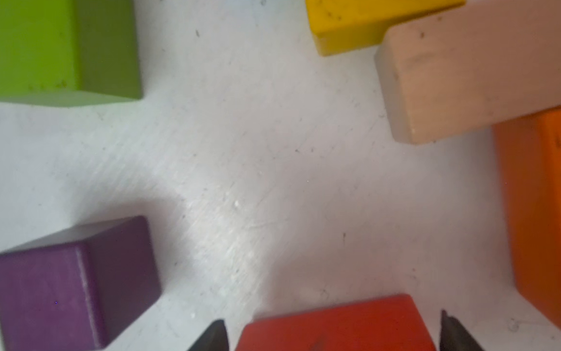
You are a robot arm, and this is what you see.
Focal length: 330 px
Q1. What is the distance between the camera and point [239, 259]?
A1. About 12.8 cm from the camera.

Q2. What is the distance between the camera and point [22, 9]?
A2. About 10.1 cm from the camera.

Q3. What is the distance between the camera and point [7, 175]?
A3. About 13.7 cm from the camera.

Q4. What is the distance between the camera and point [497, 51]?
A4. About 7.7 cm from the camera.

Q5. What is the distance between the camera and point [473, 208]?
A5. About 10.9 cm from the camera.

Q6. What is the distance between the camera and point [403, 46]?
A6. About 8.1 cm from the camera.

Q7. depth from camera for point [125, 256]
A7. 11.9 cm from the camera.

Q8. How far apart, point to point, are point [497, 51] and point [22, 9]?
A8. The distance is about 13.0 cm.

